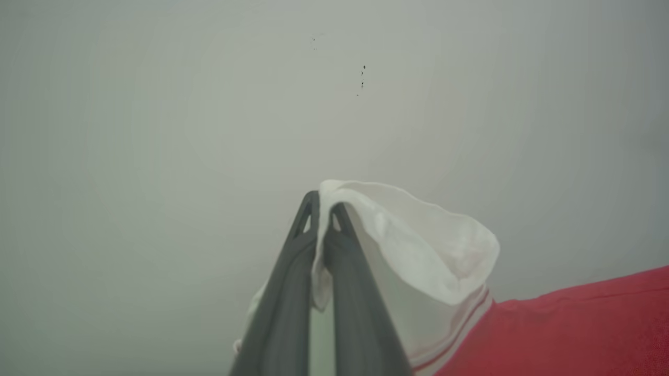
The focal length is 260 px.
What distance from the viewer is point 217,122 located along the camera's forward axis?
38.3 cm

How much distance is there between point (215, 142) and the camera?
392 millimetres

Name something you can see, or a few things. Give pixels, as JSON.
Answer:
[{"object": "pale wall", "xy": [157, 104]}]
